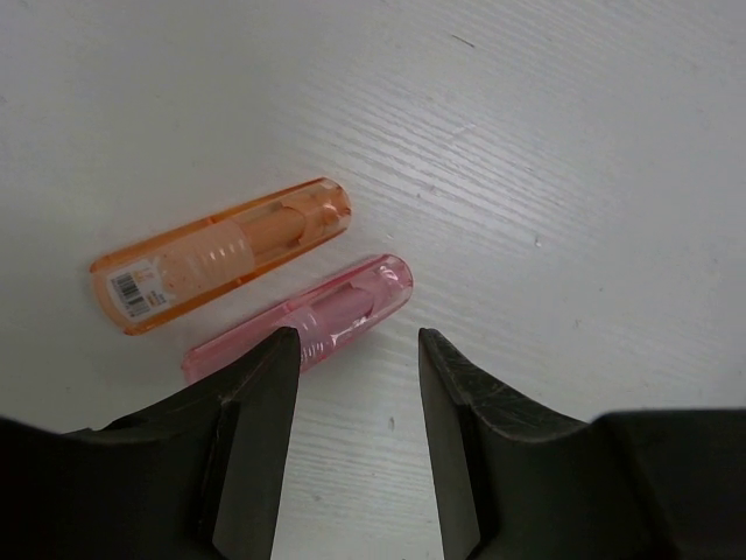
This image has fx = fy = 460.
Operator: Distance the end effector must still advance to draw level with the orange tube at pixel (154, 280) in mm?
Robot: 9 mm
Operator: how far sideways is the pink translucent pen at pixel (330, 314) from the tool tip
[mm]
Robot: left 10 mm
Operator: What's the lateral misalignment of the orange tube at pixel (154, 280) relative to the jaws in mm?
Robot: left 63 mm
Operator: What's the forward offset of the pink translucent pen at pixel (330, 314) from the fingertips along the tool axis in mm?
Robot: 12 mm
